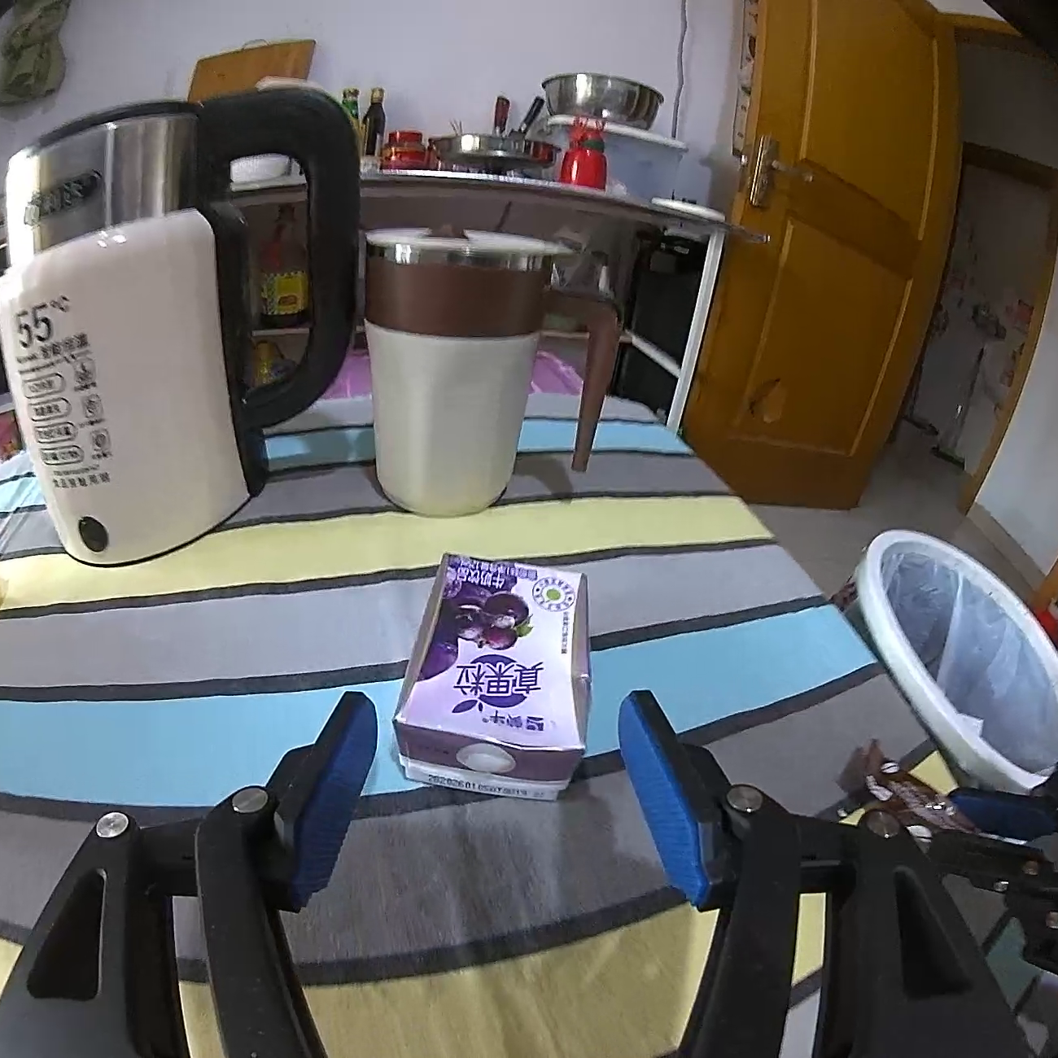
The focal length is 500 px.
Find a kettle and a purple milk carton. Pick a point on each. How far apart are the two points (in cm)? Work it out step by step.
Kettle: at (124, 288), depth ≈ 13.5 cm
Purple milk carton: at (491, 714), depth ≈ 12.7 cm
Difference in the image plane ≈ 21.3 cm
Depth difference = 13.5 - 12.7 = 0.8 cm
Straight-line distance = √(difference in the image plane² + depth difference²) = √(21.3² + 0.8²) = 21.3 cm
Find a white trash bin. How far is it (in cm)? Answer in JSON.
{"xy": [920, 596], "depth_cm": 31.9}
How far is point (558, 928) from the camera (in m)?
0.113
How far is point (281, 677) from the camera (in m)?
0.170
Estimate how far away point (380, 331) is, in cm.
19.5
